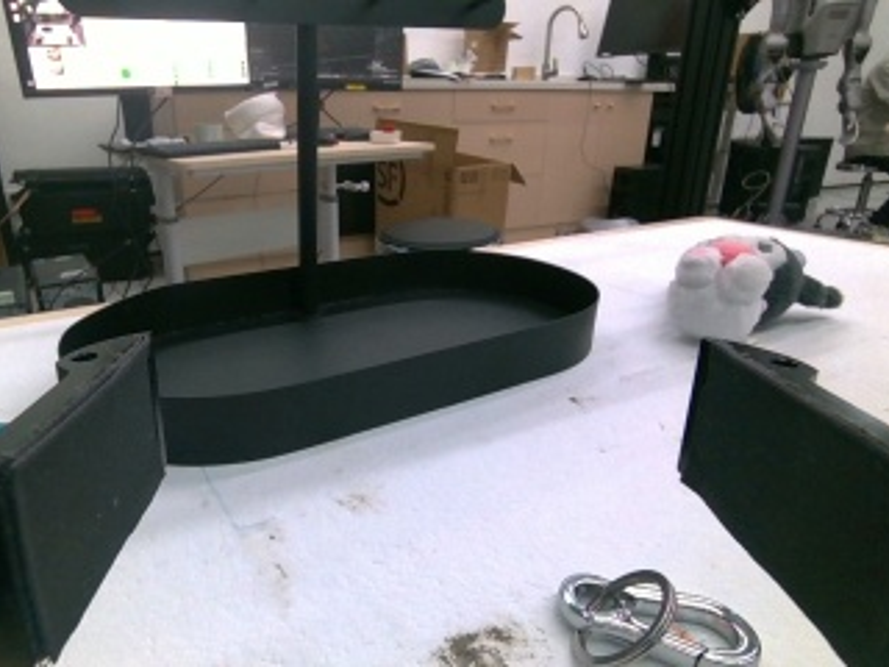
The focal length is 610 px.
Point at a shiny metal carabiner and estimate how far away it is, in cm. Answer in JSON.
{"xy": [609, 621], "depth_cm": 15.8}
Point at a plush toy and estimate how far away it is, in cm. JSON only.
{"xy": [740, 284], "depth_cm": 32.4}
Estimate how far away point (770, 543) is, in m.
0.078
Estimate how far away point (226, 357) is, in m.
0.338
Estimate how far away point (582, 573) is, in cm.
17.4
